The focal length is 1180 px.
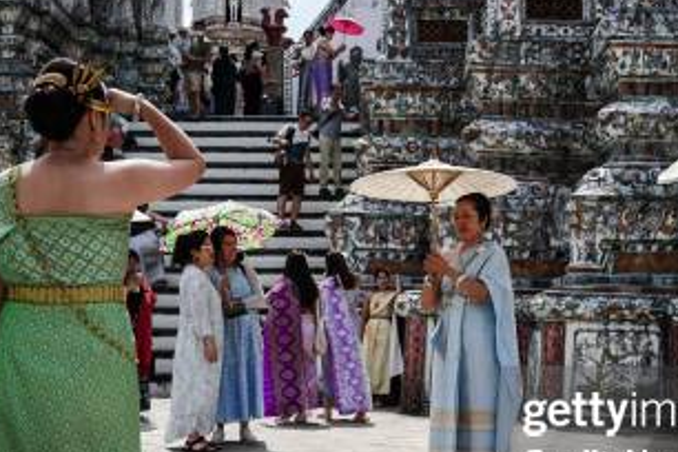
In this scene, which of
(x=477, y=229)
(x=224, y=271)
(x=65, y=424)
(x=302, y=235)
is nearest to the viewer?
(x=65, y=424)

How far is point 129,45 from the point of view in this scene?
63.8 ft

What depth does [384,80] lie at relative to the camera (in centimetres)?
1354

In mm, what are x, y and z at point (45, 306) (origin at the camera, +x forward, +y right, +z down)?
(3344, -828, 229)

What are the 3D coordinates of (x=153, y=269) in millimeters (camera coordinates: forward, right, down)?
(12361, -1931, 455)

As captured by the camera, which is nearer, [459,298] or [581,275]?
[459,298]

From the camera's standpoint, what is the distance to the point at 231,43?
136ft

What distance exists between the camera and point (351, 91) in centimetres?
1994

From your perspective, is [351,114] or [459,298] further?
[351,114]

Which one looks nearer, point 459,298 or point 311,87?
point 459,298

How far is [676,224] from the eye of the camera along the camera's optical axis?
9968mm

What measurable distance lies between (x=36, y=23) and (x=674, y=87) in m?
9.12

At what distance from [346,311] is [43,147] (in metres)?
7.21

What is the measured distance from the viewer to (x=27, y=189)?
3377 millimetres

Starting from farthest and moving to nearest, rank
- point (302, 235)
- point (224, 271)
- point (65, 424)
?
point (302, 235), point (224, 271), point (65, 424)

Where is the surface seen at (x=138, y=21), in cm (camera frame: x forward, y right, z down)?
(2035, -341, -348)

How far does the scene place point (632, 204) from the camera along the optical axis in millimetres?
10011

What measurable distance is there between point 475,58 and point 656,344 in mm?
3824

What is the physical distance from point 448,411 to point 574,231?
452 centimetres

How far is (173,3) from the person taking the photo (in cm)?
2274

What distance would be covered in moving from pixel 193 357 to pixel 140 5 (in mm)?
13111

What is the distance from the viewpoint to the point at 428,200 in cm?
754

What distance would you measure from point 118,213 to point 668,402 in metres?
6.63
